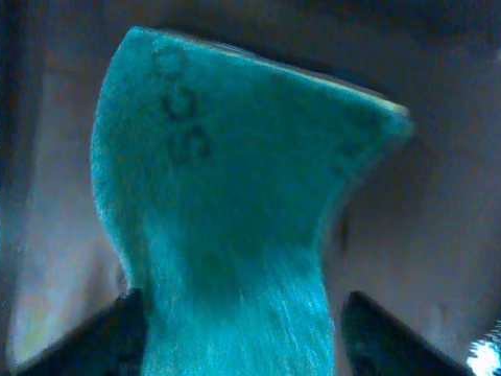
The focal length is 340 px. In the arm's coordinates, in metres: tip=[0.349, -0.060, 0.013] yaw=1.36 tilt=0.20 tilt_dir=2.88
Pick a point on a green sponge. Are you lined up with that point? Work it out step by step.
Green sponge: at (237, 141)
Spot straight below the gripper: (243, 308)
Gap right in the image ≈ -0.002 m
Gap up in the image ≈ 0.049 m
Image right, in the arm's axes = (cos(yaw), sin(yaw)) = (cos(1.36), sin(1.36)) = (0.209, 0.978)
Image up, in the arm's axes = (-sin(yaw), cos(yaw)) = (-0.978, 0.209)
Move = gap right * image right + gap up * image up = -0.002 * (0.209, 0.978) + 0.049 * (-0.978, 0.209) = (-0.048, 0.008) m
Goal = tip + move = (0.349, -0.060) + (-0.048, 0.008) = (0.301, -0.052) m
Distance to move = sqrt((-0.048)^2 + 0.008^2) = 0.049 m
Lined up (within 0.02 m)? 0.049 >= 0.02, so no
